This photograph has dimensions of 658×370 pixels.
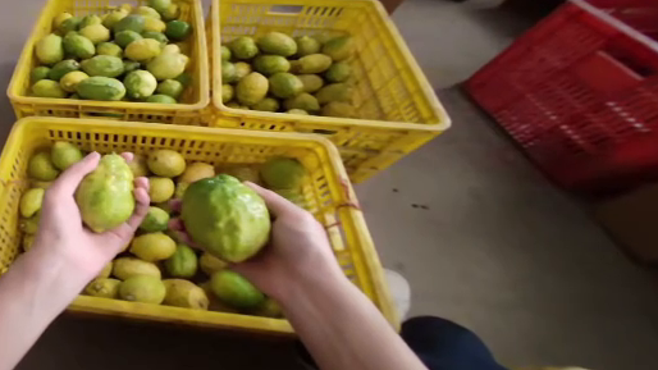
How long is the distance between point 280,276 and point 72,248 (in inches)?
5.58

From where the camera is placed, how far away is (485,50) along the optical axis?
1.778m

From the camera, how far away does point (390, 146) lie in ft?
2.916

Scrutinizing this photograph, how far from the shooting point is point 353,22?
42.88 inches

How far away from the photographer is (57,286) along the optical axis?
0.806 ft

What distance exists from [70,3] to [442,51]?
1.274 meters

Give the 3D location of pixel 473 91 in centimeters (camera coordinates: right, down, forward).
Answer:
(33.8, -33.5, 143.4)

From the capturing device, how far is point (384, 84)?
0.988m

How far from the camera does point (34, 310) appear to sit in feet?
0.772

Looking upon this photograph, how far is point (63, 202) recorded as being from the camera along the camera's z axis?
262mm

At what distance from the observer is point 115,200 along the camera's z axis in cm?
28.3

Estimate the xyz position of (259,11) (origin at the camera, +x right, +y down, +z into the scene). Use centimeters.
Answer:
(-11.1, -53.0, 98.8)

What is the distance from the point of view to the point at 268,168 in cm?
74.7

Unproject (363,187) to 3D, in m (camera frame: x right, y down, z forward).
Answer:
(0.067, 0.007, 1.106)
